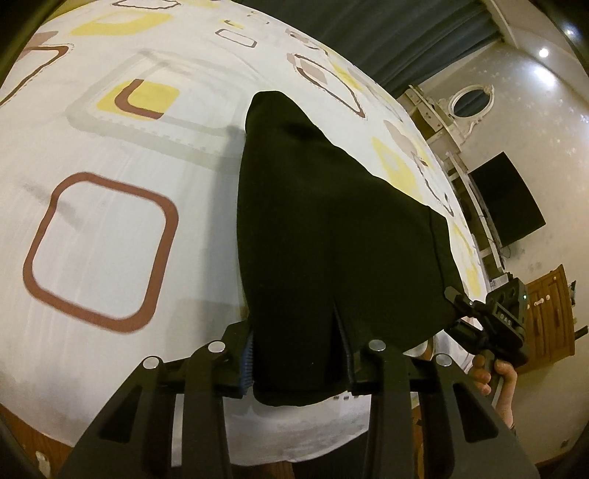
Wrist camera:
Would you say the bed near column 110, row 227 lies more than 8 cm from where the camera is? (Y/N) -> Y
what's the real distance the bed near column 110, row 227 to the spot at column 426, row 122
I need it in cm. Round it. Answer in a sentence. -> Measured point to point, the bed near column 110, row 227 and the spot at column 426, row 122 are 288 cm apart.
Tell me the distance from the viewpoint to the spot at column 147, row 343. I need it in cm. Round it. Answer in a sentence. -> The camera is separated from the spot at column 147, row 343 by 10 cm.
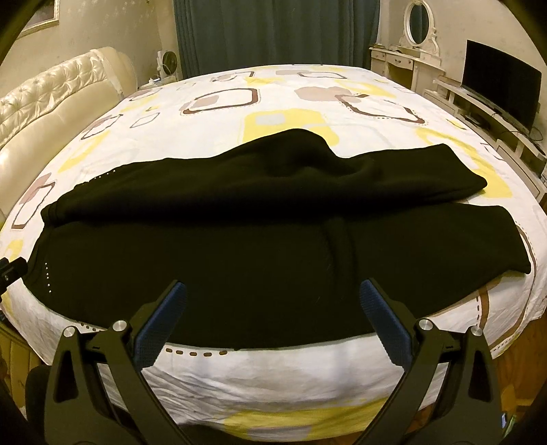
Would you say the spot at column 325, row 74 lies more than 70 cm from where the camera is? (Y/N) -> Y
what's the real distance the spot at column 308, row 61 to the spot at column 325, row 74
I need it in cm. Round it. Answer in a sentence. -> Measured point to point, the spot at column 308, row 61 and the spot at column 325, row 74 are 192 cm apart.
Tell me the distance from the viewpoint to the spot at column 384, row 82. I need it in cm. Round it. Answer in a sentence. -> The camera is separated from the spot at column 384, row 82 by 84 cm.
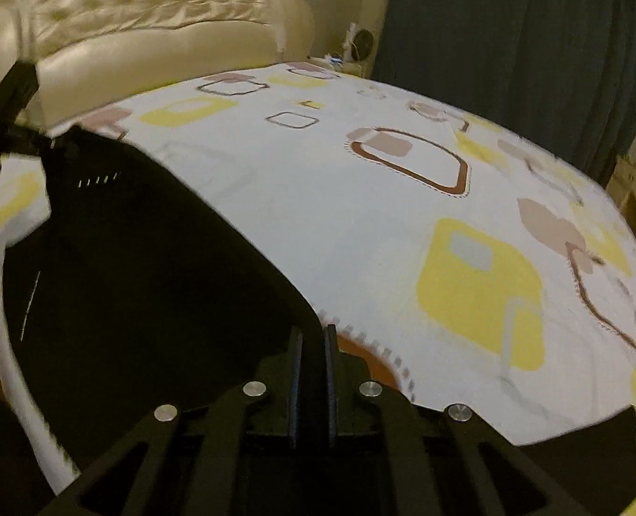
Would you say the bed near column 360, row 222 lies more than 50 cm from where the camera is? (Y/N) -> N
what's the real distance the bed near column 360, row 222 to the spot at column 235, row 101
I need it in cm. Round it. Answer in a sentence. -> Measured point to point, the bed near column 360, row 222 and the spot at column 235, row 101 are 62 cm apart.
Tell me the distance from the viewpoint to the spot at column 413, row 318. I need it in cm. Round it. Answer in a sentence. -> The camera is separated from the spot at column 413, row 318 by 25 cm.
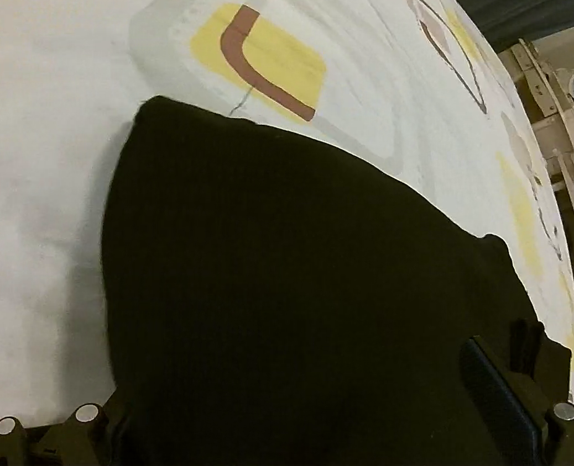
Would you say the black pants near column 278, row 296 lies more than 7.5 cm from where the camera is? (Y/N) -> Y
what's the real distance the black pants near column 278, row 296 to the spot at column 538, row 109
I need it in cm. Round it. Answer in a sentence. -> Measured point to point, the black pants near column 278, row 296 and the spot at column 538, row 109 are 280 cm apart.
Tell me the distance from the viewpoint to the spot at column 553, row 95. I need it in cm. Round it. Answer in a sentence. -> The camera is separated from the spot at column 553, row 95 by 188 cm.
